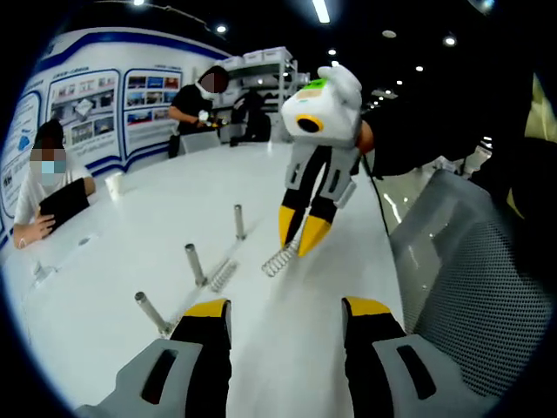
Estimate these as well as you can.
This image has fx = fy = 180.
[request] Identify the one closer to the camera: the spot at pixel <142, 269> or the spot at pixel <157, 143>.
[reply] spot at pixel <142, 269>
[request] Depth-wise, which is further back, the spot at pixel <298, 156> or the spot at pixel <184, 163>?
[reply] spot at pixel <184, 163>
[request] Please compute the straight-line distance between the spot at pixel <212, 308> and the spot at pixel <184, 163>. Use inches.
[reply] 38.1
